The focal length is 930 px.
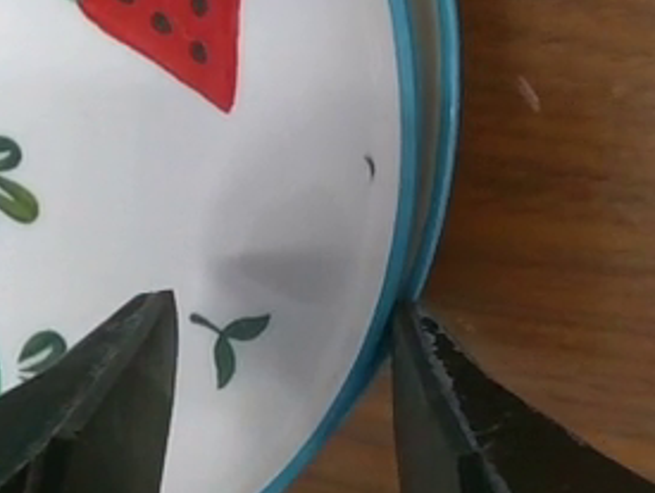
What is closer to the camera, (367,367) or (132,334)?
(132,334)

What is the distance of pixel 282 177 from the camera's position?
0.160 metres

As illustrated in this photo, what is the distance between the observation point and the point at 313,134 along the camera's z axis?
0.508 ft

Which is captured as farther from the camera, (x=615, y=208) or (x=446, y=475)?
(x=615, y=208)

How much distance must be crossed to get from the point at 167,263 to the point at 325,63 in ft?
0.166

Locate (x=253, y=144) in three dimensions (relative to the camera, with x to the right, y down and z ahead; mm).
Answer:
(-13, -18, 159)

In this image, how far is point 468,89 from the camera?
157mm

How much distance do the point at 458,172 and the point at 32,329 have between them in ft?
0.303

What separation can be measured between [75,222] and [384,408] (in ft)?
0.232

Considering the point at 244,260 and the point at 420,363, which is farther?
the point at 244,260

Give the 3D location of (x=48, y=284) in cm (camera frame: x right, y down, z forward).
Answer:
(-5.5, 0.7, 18.5)

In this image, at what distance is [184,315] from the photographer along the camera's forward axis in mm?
177

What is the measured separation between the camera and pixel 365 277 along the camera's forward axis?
0.526 feet

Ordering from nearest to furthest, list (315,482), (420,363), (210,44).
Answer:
1. (420,363)
2. (210,44)
3. (315,482)

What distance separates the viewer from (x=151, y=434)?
127mm

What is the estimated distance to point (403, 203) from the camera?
14.4 cm

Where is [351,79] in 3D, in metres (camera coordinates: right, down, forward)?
(0.004, -0.027, 0.149)

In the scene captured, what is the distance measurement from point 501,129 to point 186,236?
60mm

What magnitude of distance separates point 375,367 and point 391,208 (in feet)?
0.098

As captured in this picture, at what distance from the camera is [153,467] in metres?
0.130

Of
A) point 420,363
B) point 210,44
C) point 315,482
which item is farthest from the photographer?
point 315,482

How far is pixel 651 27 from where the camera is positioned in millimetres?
144

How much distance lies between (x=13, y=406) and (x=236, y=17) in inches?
3.08
